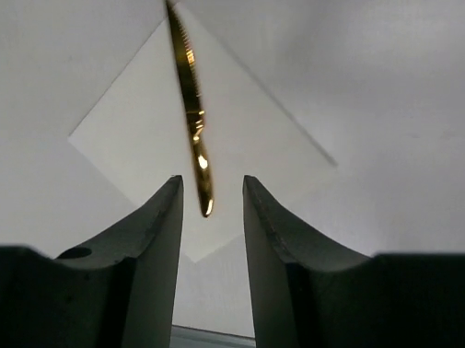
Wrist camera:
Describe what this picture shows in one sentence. Two black gripper fingers reach toward a gold-coloured knife-like utensil lying on a white square sheet on a pale grey surface.
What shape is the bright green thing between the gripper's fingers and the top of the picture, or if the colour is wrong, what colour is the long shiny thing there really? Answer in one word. Gold
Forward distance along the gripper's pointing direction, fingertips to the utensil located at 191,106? ~15.4cm
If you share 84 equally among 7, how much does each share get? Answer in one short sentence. Each share gets 12.
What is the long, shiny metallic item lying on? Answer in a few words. A white square napkin or sheet
